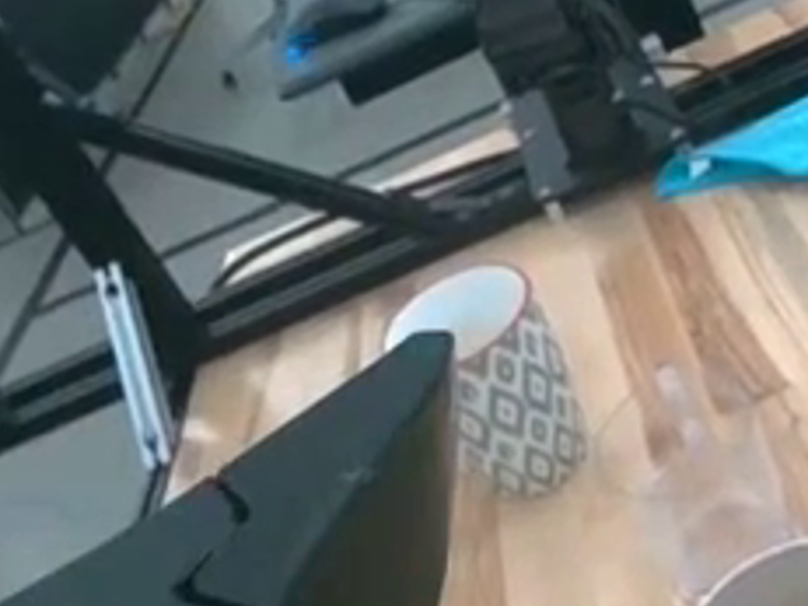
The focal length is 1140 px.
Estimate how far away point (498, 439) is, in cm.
58.5
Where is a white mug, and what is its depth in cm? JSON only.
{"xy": [515, 415], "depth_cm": 57.9}
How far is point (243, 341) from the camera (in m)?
0.897
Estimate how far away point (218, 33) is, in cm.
530.1
